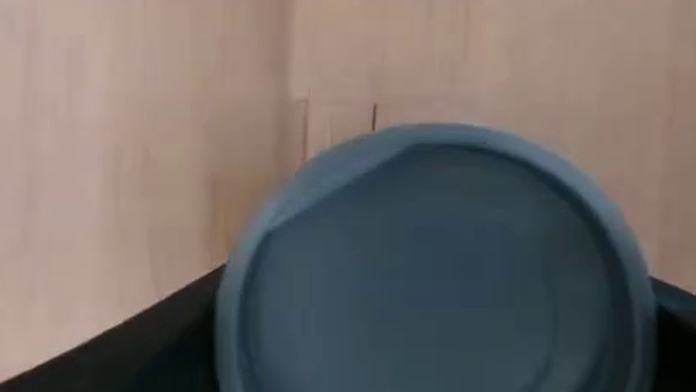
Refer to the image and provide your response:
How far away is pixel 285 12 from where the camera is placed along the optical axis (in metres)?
0.136

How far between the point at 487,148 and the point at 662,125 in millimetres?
76

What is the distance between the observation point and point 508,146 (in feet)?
0.275

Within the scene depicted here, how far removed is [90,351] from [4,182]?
0.095m

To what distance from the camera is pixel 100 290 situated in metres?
0.145

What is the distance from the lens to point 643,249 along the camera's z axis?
136 millimetres

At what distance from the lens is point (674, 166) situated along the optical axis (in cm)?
13.4

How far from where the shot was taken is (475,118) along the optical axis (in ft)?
0.444

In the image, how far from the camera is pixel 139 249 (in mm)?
144

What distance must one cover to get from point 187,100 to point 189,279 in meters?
0.045

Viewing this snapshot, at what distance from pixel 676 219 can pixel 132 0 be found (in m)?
0.146

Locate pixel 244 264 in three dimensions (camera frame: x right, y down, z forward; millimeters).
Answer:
(-16, 10, 85)

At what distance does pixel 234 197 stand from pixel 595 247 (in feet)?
0.287

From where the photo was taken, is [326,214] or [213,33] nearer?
[326,214]

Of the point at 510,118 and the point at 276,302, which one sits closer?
the point at 276,302

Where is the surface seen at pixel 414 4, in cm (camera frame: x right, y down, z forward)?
(1.6, -4.7, 13.4)

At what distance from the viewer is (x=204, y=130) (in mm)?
140

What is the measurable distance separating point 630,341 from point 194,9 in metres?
0.119

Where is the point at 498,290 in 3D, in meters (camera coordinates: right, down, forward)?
(0.024, 0.015, 0.087)

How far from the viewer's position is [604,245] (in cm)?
8.5
